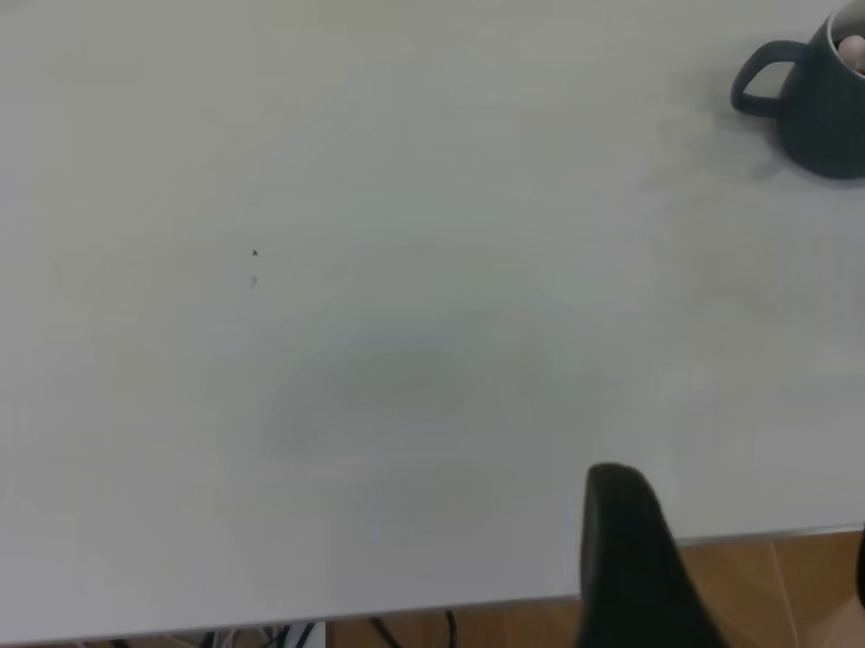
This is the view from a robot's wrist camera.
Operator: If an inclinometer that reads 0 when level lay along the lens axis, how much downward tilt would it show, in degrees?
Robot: 64 deg
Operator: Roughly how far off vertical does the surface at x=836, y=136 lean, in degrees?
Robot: 0 deg
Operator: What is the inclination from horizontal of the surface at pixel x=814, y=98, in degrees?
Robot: 88 deg
